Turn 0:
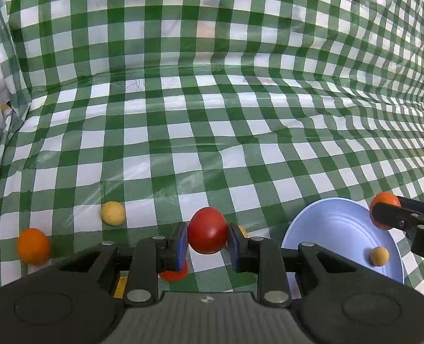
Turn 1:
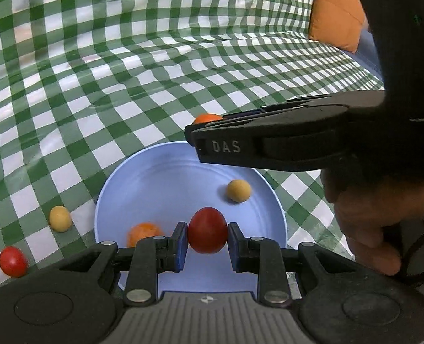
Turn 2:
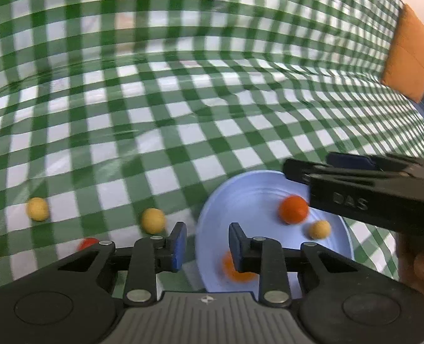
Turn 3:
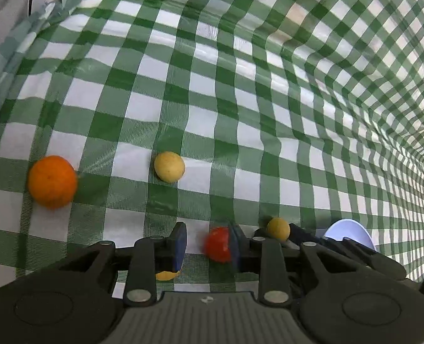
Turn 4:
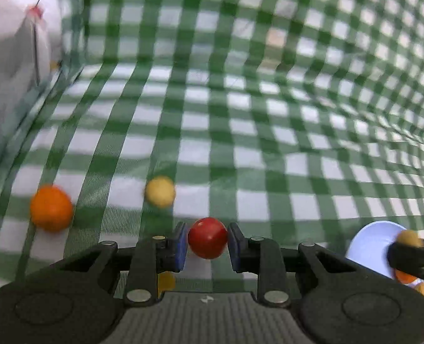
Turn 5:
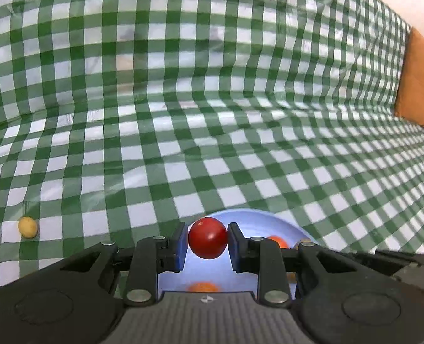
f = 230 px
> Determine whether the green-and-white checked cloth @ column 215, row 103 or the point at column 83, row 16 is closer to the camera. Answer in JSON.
{"result": "point at column 83, row 16"}
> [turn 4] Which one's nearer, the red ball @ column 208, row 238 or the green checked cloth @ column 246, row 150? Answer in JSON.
{"result": "red ball"}
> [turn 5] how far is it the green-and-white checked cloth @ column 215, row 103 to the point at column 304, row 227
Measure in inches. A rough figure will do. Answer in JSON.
{"result_in": 12}
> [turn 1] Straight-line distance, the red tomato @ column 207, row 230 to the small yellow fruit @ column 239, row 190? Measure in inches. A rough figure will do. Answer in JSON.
{"result_in": 5}
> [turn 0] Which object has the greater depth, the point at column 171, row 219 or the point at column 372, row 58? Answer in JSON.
{"result": "point at column 372, row 58"}
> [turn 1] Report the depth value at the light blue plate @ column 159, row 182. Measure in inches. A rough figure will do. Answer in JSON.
{"result_in": 10}
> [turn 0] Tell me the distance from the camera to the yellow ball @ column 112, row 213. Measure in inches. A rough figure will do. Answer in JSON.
{"result_in": 9}
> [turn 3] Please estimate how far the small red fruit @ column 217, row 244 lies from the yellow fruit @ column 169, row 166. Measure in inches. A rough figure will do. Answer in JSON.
{"result_in": 3}
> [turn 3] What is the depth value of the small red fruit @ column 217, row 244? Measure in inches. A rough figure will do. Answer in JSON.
{"result_in": 7}
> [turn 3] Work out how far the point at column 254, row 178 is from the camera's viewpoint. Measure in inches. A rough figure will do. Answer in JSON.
{"result_in": 10}
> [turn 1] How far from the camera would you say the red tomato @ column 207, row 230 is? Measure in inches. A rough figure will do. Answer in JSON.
{"result_in": 5}
